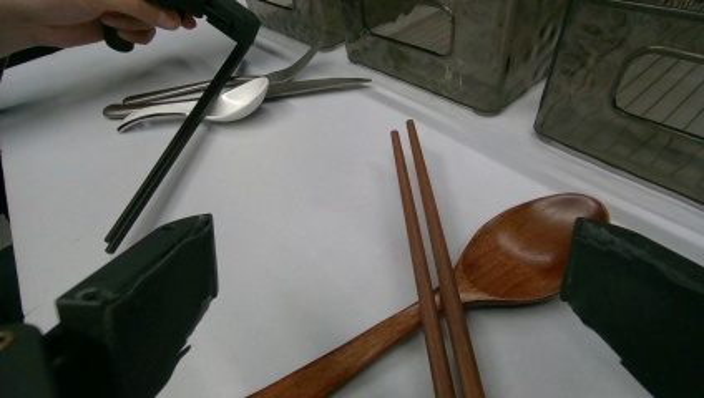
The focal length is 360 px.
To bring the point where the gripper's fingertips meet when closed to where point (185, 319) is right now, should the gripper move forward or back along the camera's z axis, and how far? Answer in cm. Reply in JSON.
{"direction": "back", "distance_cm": 3.9}

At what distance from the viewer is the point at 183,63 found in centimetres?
37.0

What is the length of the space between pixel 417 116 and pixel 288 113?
0.317ft

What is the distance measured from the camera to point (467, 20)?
8.00 inches

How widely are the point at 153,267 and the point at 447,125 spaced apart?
20.3cm

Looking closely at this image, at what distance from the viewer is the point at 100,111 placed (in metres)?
0.323

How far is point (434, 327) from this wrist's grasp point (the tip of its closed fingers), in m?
0.046

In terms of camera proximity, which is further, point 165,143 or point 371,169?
point 165,143

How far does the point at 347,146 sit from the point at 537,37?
13.1 cm

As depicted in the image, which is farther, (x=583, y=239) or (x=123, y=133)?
(x=123, y=133)

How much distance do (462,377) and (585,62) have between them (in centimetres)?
15.1

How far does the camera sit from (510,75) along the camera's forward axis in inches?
8.57

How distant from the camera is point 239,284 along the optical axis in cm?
17.2

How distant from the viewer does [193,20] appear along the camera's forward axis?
0.308 m

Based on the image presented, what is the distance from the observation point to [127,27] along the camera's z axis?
309mm

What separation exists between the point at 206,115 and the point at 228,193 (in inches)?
3.22

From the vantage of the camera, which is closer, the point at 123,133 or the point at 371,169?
the point at 371,169

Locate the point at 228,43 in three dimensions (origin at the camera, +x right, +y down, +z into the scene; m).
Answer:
(-0.134, -0.169, 0.390)

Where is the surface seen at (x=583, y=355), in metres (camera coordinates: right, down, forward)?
(0.083, 0.056, 0.128)

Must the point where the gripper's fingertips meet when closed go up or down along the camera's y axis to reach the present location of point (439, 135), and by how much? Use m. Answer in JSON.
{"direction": "up", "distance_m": 0.047}

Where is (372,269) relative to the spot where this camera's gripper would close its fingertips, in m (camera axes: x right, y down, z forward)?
(0.001, 0.026, 0.054)

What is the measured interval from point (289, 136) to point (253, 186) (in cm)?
5.0

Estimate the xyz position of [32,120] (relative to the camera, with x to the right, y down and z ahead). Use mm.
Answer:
(-295, -73, 331)

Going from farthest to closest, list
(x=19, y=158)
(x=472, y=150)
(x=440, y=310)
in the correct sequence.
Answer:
(x=19, y=158) → (x=472, y=150) → (x=440, y=310)

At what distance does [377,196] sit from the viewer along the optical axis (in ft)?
0.648

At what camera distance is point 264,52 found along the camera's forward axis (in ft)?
1.178

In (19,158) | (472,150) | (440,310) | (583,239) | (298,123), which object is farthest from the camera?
(19,158)
